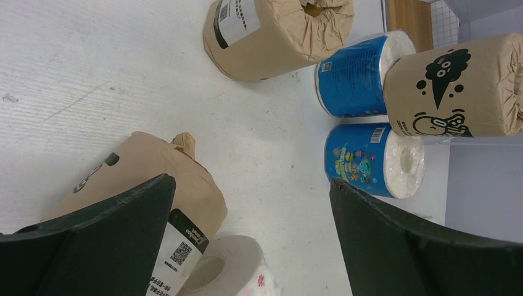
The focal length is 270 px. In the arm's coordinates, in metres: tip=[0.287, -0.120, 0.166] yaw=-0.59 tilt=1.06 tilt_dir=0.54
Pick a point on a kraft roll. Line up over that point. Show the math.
Kraft roll: at (452, 94)
Going straight down, the gripper lands at: (203, 175)
Error right in the picture ≈ 0.226 m
Error up in the picture ≈ 0.078 m
Picture right, in the arm's axes = (cos(yaw), sin(yaw)) = (cos(-0.59), sin(-0.59)) = (0.831, -0.556)
Picture up, in the arm's axes = (-sin(yaw), cos(yaw)) = (0.556, 0.831)
Move = error right × picture right + error up × picture up = 0.226 × (0.831, -0.556) + 0.078 × (0.556, 0.831) = (0.231, -0.061) m
Goal = tip + move = (0.287, -0.120) + (0.231, -0.061) = (0.518, -0.181) m
Distance to move = √(0.231² + (-0.061)²) = 0.239 m
Lined up before the move (within 0.02 m)? 0.239 ≥ 0.02, so no
